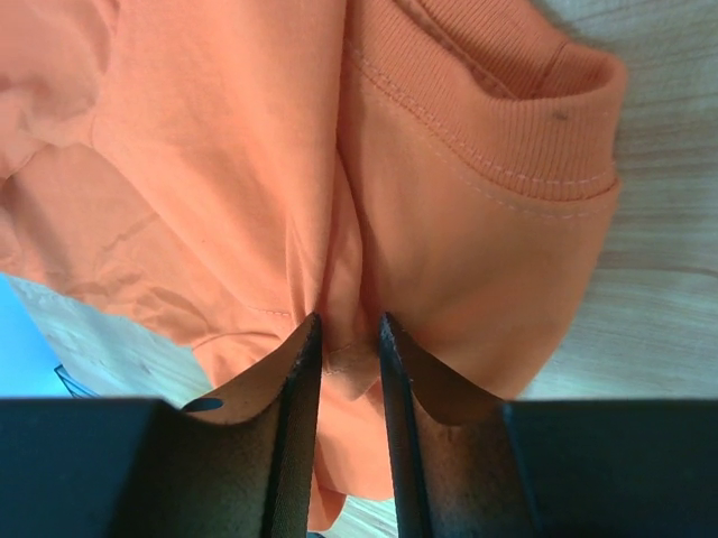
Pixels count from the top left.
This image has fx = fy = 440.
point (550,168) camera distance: 90 mm
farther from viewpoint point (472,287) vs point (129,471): point (472,287)
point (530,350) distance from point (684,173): 57 mm
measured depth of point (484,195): 103 mm
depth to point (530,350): 121 mm
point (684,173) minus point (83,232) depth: -223 mm
